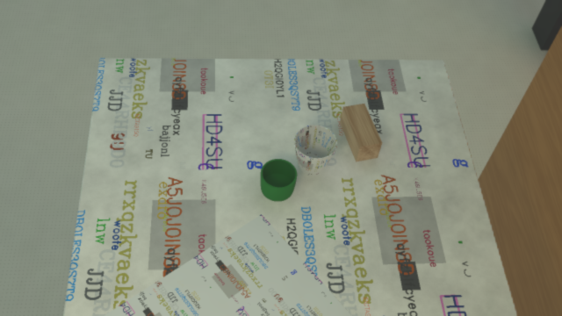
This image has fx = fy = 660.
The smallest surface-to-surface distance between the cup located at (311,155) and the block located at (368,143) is 4.1 centimeters.
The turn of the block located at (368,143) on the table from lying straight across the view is 75°.
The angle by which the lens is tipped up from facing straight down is 37°.
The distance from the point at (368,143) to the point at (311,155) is 9.1 centimeters.
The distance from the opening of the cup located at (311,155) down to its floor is 5.6 centimeters.
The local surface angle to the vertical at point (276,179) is 90°.
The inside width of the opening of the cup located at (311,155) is 6.1 centimeters.
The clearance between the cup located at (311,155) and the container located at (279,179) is 1.4 centimeters.
